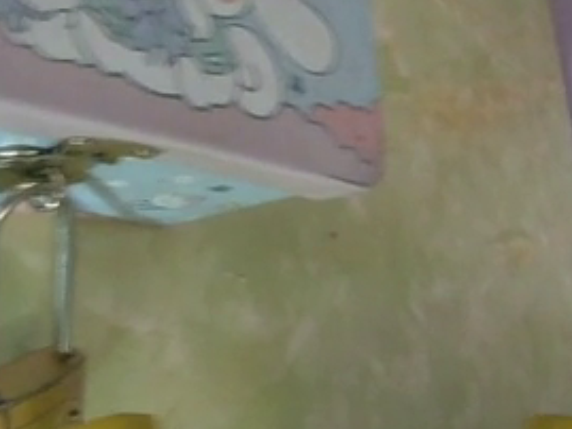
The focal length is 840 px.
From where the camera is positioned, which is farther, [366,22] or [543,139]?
[543,139]

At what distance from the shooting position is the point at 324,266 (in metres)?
0.325

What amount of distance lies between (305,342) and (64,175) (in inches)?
6.04

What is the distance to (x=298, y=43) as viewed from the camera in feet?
0.658

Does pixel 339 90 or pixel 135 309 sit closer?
pixel 339 90

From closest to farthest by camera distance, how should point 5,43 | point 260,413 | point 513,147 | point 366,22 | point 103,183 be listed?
point 5,43, point 103,183, point 366,22, point 260,413, point 513,147

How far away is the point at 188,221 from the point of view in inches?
10.57

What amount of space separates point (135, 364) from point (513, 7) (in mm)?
426

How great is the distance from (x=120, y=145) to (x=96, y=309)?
3.46 inches

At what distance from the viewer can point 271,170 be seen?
0.611 feet

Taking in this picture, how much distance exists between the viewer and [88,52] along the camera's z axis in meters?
0.146

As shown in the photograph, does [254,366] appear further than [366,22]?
Yes

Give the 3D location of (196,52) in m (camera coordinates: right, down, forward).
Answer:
(-0.018, -0.033, 0.169)

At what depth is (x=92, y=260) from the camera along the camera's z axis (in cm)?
23.6

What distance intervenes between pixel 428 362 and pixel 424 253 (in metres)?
0.050

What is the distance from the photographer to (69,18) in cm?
14.4

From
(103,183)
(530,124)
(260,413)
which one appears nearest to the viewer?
(103,183)

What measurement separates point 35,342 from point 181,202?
0.166 feet

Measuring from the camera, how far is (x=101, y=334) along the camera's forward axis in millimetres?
234

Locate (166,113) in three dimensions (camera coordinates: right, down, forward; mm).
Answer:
(-23, -19, 159)

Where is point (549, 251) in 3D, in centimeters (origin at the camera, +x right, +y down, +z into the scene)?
(16.9, 2.4, 53.2)

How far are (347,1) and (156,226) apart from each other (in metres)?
0.090

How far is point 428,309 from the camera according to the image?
0.388m
